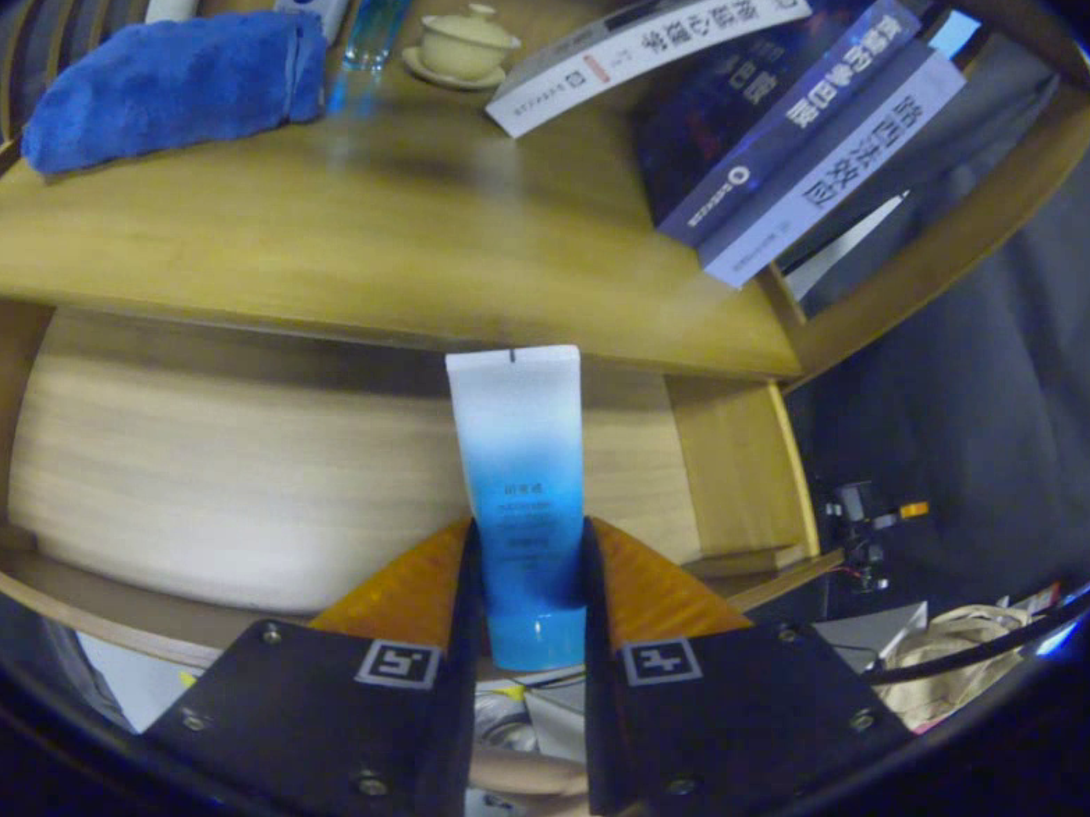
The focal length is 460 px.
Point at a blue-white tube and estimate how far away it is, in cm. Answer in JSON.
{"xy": [518, 492], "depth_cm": 12.4}
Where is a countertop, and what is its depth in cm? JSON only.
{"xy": [359, 227], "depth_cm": 19.6}
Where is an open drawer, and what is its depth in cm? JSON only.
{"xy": [192, 464], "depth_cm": 19.9}
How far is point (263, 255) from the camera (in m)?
0.17
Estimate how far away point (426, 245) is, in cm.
20.8
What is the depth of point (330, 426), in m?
0.25
